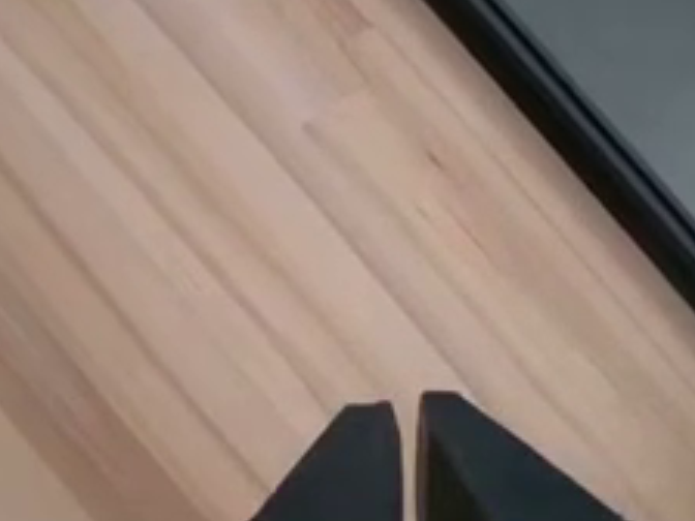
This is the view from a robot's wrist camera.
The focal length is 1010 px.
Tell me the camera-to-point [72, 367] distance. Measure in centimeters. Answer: Estimated at 31.9 cm.
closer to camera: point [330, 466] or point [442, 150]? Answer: Point [330, 466] sits closer.
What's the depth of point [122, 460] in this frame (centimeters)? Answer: Close to 31.3 cm.
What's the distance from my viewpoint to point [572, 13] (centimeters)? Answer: 199.6 cm from the camera.
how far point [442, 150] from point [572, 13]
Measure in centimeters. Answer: Around 166.7 cm.
